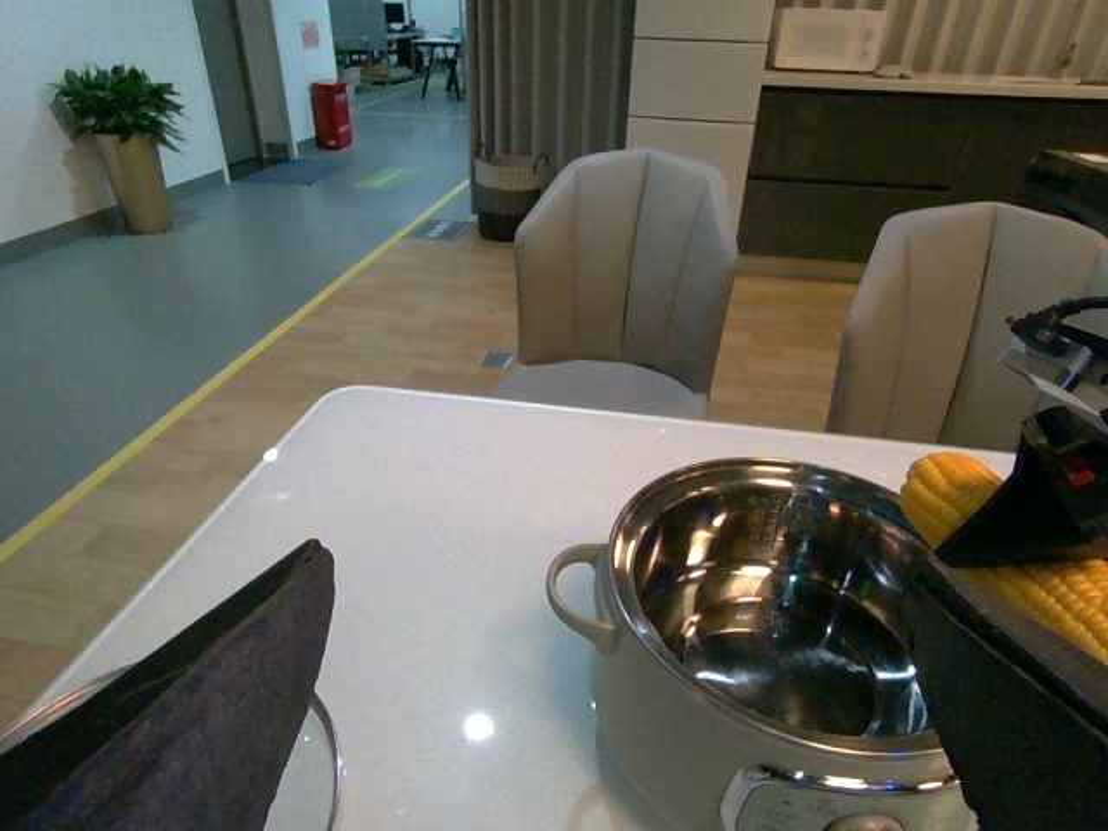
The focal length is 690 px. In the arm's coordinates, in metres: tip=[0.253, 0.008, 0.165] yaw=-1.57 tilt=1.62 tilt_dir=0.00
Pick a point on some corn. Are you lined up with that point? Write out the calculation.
Corn: pixel (947, 485)
Where the gripper would land if it went straight down: below the image
Gap right in the image ~ 0.174 m
Gap up in the image ~ 0.185 m
Image right, in the arm's axes = (cos(yaw), sin(yaw)) = (cos(-1.57), sin(-1.57)) = (0.001, -1.000)
Image up, in the arm's axes = (-sin(yaw), cos(yaw)) = (1.000, 0.001)
Move = gap right * image right + gap up * image up = 0.174 * (0.001, -1.000) + 0.185 * (1.000, 0.001) = (0.185, -0.174) m
New position = tip + move = (0.253, 0.008) + (0.185, -0.174) = (0.438, -0.166) m
Length of the move = sqrt(0.185**2 + (-0.174)**2) = 0.254 m
Lined up (within 0.02 m)? 0.254 >= 0.02, so no
